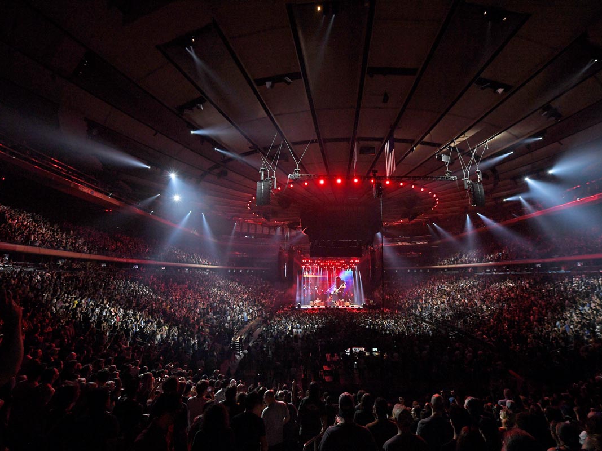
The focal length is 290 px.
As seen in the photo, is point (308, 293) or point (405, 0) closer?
point (405, 0)

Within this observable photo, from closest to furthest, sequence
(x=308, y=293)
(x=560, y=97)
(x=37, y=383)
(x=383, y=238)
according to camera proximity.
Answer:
(x=37, y=383)
(x=560, y=97)
(x=383, y=238)
(x=308, y=293)

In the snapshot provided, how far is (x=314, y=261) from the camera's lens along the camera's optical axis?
48191mm

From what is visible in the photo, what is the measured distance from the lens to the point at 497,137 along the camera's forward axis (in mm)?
9045

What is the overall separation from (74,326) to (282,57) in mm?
12358

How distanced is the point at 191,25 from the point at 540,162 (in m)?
13.4

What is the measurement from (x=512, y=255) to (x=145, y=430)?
83.5 ft

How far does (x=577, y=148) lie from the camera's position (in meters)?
9.98

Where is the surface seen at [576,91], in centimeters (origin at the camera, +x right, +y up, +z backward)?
(676, 329, -668)

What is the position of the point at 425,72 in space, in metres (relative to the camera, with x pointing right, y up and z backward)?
(2.78, 3.41, -6.26)

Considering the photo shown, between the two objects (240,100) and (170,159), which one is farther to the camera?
(170,159)

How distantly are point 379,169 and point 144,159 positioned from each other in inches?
371

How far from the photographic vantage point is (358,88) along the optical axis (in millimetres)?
6604

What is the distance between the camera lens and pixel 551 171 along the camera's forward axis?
12.8 meters

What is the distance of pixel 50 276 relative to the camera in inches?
529

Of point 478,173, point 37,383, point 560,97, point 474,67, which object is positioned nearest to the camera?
point 37,383

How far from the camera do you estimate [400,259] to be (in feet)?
123

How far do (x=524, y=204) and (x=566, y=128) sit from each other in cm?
1407

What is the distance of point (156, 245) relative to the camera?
24919 mm

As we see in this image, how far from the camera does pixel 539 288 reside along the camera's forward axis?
1727 cm

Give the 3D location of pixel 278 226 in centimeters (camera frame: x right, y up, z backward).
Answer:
(-249, -17, -3387)

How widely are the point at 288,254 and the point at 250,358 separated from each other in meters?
20.5

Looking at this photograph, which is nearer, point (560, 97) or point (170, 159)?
point (560, 97)
